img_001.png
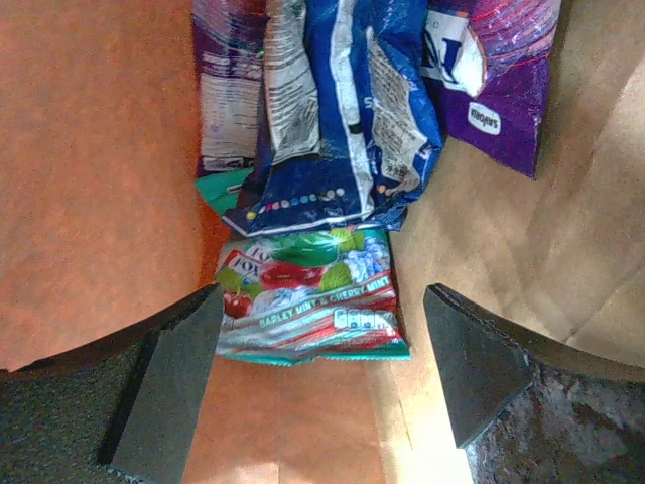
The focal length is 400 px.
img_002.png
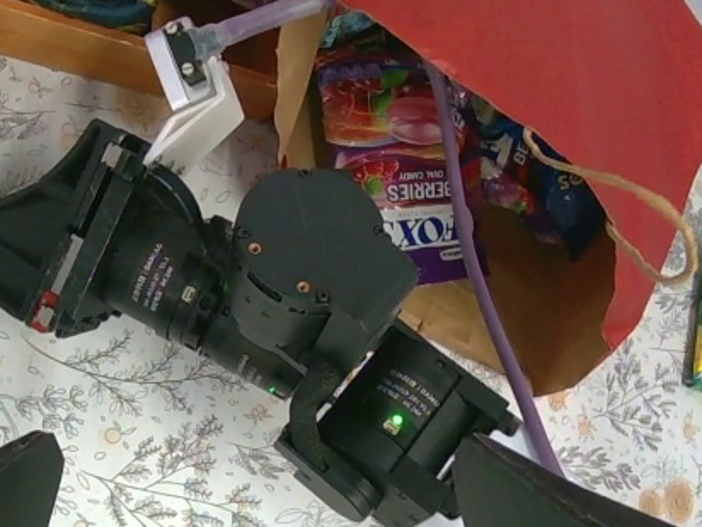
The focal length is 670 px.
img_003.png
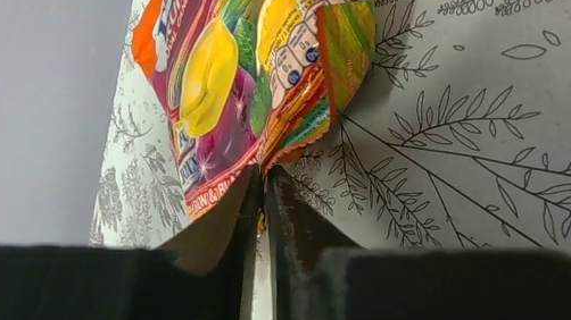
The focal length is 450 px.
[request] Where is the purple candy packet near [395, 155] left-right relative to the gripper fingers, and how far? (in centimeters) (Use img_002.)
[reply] Right by 8.9 centimetres
